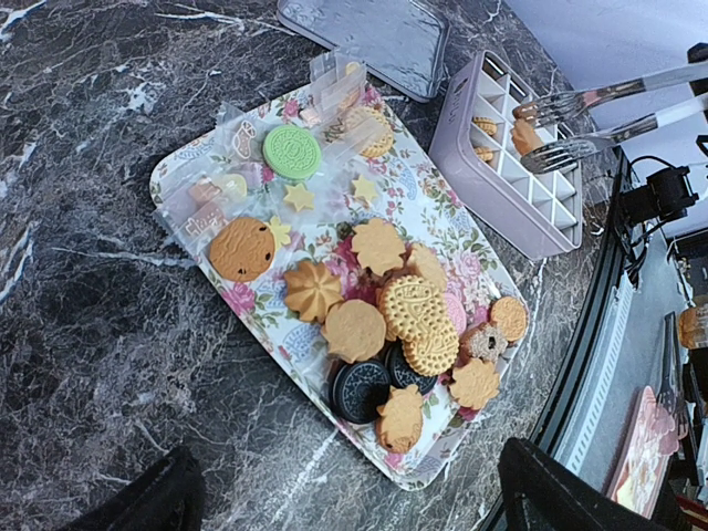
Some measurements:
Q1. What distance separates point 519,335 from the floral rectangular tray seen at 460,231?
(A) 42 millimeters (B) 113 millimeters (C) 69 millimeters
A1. (B) 113 millimeters

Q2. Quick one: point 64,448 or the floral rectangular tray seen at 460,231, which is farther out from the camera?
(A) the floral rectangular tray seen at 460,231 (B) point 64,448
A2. (A) the floral rectangular tray seen at 460,231

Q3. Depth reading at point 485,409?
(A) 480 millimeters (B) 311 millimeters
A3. (B) 311 millimeters

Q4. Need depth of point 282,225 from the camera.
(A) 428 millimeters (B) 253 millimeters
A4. (B) 253 millimeters

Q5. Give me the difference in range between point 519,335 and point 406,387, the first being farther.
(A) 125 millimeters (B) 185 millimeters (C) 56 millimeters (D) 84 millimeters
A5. (D) 84 millimeters

